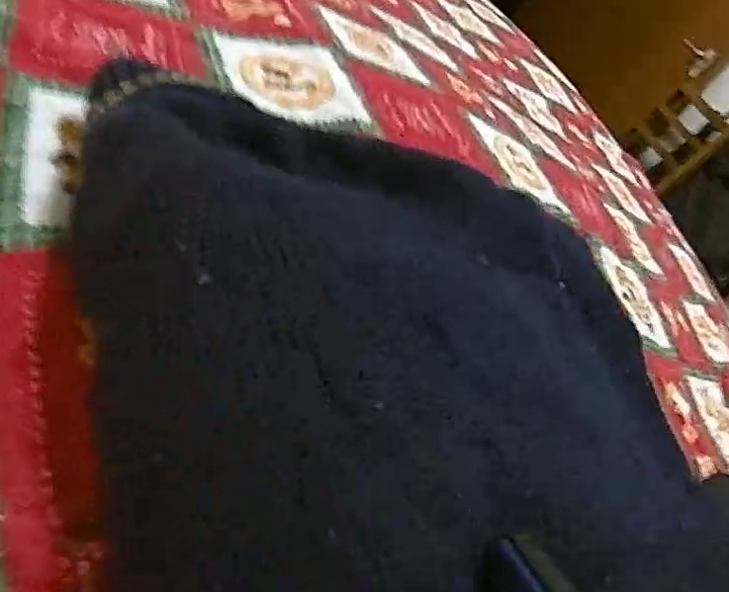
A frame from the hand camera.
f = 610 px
From the camera, how far is pixel (481,130)? Tell me briefly.
Answer:
Around 16.5 inches.
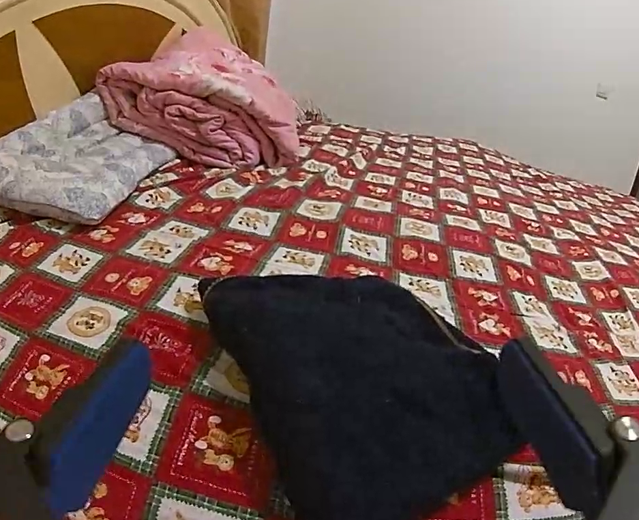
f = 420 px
From the camera, how far is pixel (393,22)? Tell me briefly.
Answer:
Around 77.9 inches.
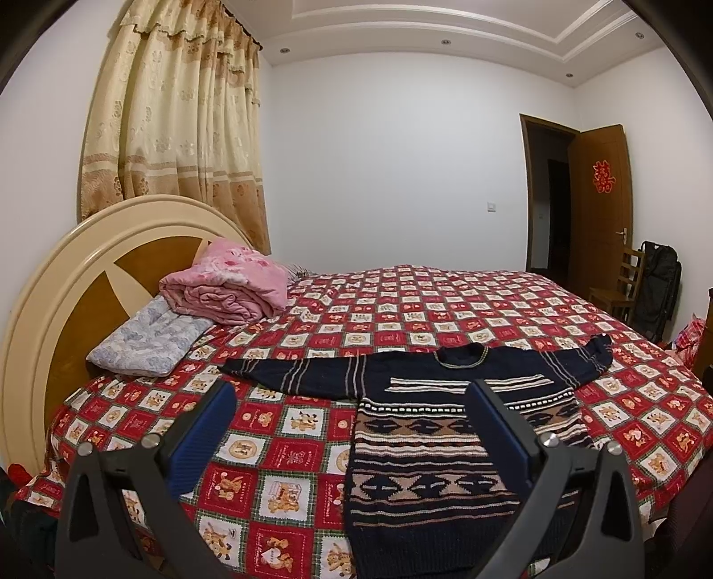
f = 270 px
From the camera, how far is pixel (154,121)? Tell me briefly.
Answer:
Around 29.8 inches.
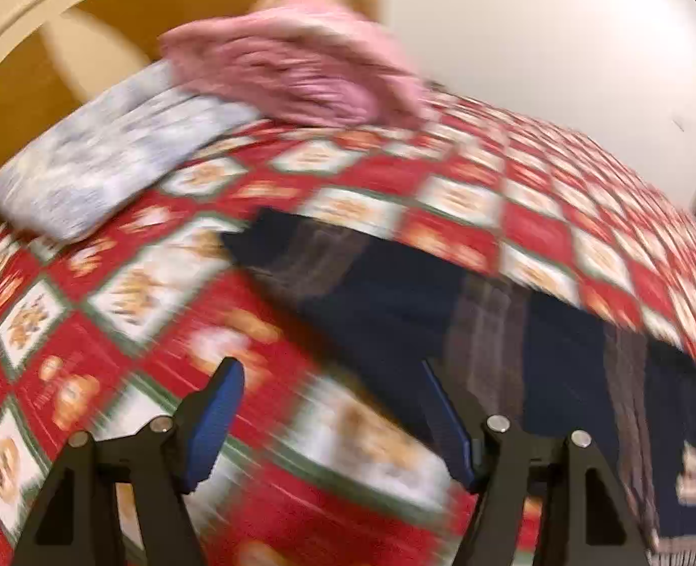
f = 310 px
From the camera, how far is pixel (417,449)? Tell me briefly.
Answer:
Around 5.4 inches.
